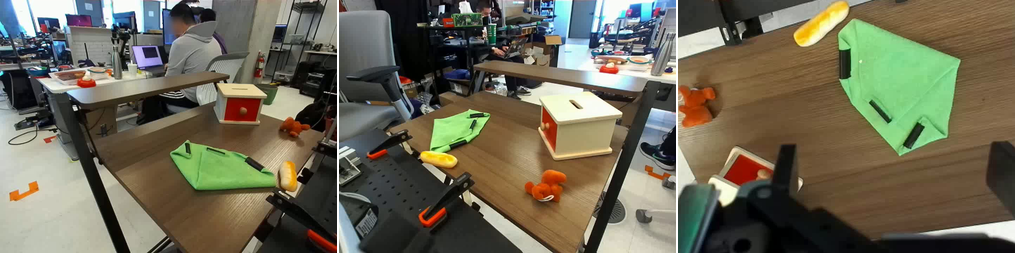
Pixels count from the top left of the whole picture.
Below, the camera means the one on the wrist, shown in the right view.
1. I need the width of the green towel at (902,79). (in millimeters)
I'd estimate 187 mm.
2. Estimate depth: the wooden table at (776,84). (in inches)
Estimated at 24.4 in.
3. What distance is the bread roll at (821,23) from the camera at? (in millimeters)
557 mm.
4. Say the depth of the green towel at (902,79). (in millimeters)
Approximately 571 mm.
